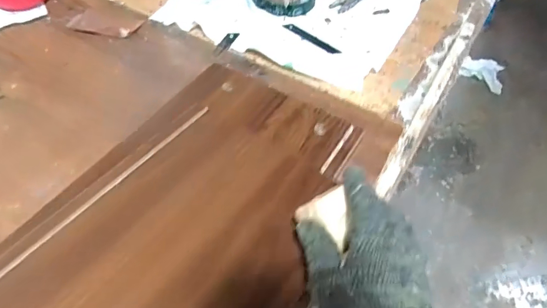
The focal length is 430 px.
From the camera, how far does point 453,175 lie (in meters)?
1.641

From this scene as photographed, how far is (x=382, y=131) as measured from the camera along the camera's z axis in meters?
0.514

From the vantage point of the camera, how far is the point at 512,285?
134.1cm

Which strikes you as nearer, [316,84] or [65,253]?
[65,253]

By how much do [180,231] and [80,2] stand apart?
447 millimetres

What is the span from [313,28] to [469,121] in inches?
56.22

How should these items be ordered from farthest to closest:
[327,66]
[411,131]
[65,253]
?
1. [327,66]
2. [411,131]
3. [65,253]

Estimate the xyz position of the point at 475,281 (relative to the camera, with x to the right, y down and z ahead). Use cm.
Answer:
(62.8, 39.6, 134.1)

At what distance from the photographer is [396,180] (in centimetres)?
47.8

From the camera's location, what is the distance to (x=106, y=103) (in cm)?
51.3

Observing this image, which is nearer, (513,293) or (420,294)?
(420,294)

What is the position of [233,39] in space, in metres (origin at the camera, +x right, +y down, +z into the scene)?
(-0.057, -0.164, 0.615)

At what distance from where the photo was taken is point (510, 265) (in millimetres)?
1388

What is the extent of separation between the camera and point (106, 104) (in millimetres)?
512

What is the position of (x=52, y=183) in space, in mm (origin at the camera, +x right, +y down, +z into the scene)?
(-224, 30, 438)

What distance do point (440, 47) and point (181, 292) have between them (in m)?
0.515

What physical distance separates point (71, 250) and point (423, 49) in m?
0.526

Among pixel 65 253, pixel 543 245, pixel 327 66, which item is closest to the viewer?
pixel 65 253

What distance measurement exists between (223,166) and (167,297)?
0.450 ft

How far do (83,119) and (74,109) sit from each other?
0.021 meters

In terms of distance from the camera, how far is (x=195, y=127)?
1.507ft

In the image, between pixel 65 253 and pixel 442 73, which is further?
pixel 442 73

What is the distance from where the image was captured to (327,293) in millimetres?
300
